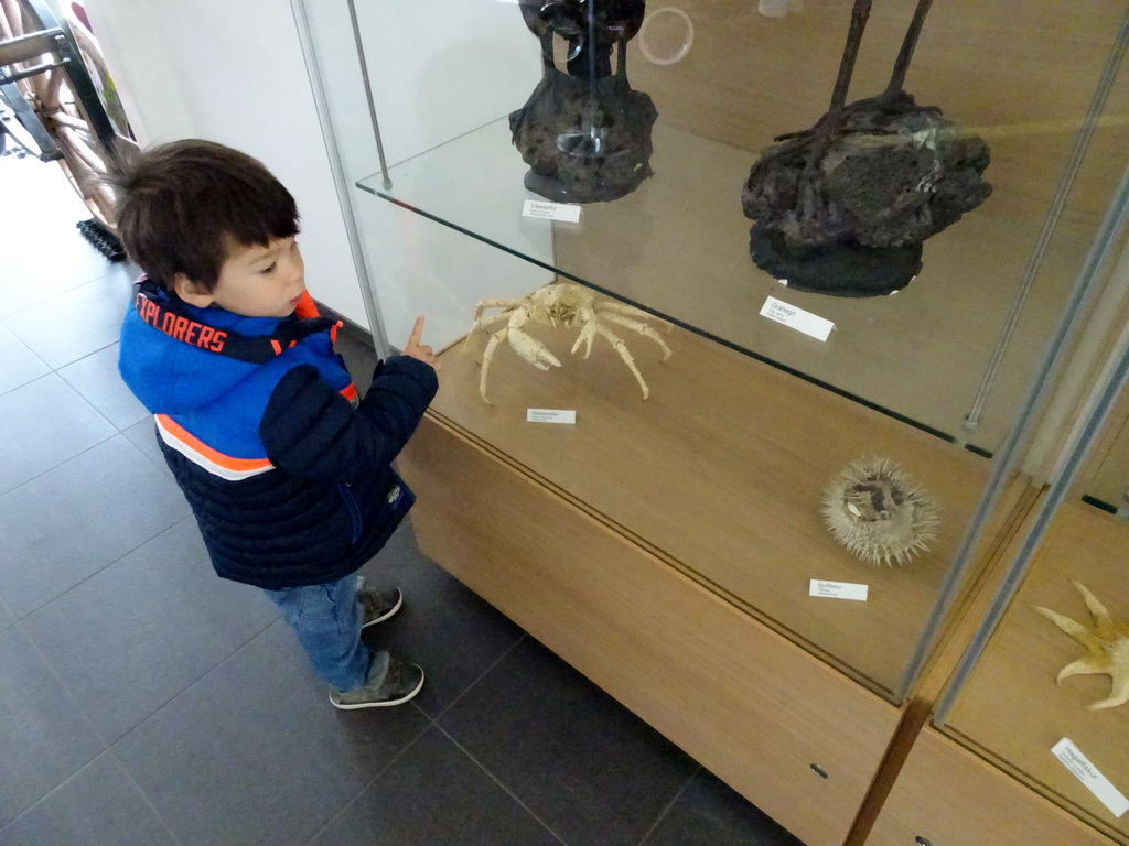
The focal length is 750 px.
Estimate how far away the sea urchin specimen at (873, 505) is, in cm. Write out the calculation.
Endpoints: (821, 511), (938, 511)
True span ≈ 15.7 cm
Apparent span = 938 - 821 = 117 px
Depth = focal length · true span / apparent span = 750 · 15.7 / 117 = 100.6 cm
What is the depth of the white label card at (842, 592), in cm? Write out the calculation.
Endpoints: (808, 587), (868, 593)
True span ≈ 8.0 cm
Apparent span = √((868 - 808)² + (593 - 587)²) = 60 px
Depth = focal length · true span / apparent span = 750 · 8.0 / 60 = 100.0 cm
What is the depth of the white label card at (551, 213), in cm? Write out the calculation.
Endpoints: (522, 207), (580, 215)
True span ≈ 8.4 cm
Apparent span = √((580 - 522)² + (215 - 207)²) = 59 px
Depth = focal length · true span / apparent span = 750 · 8.4 / 59 = 106.8 cm
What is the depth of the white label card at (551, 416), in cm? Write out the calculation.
Endpoints: (526, 415), (576, 417)
True span ≈ 8.8 cm
Apparent span = √((576 - 526)² + (417 - 415)²) = 50 px
Depth = focal length · true span / apparent span = 750 · 8.8 / 50 = 132.0 cm
